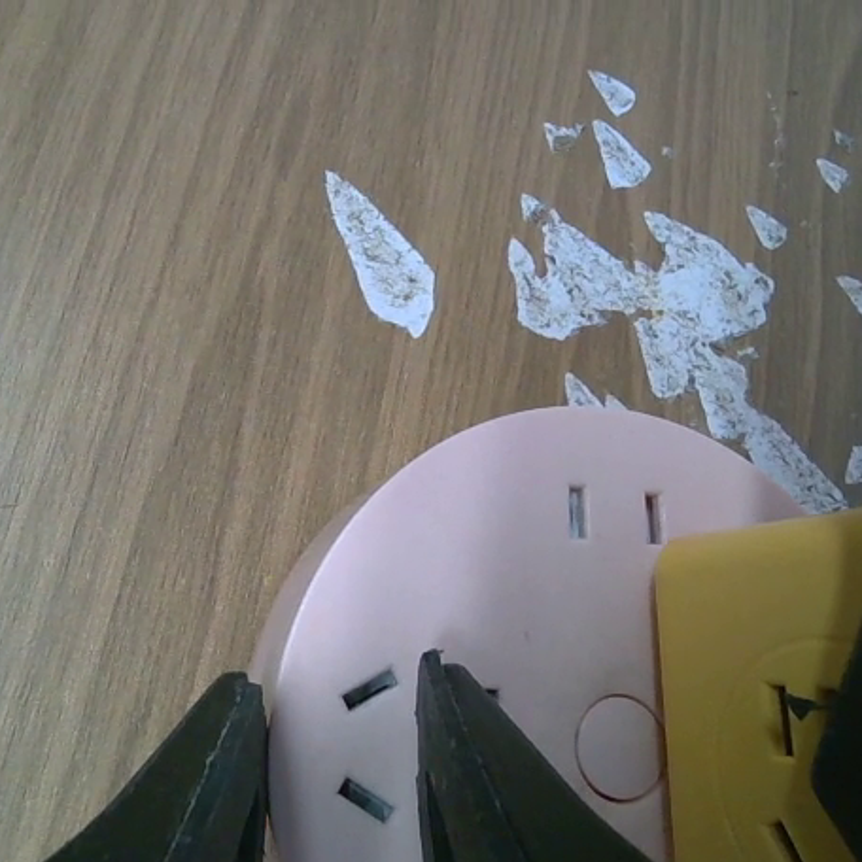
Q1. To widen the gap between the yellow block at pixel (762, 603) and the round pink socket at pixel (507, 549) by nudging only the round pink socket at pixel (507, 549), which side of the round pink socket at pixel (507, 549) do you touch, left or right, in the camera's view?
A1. right

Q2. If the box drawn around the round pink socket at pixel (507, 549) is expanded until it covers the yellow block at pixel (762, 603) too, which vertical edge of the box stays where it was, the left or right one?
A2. left

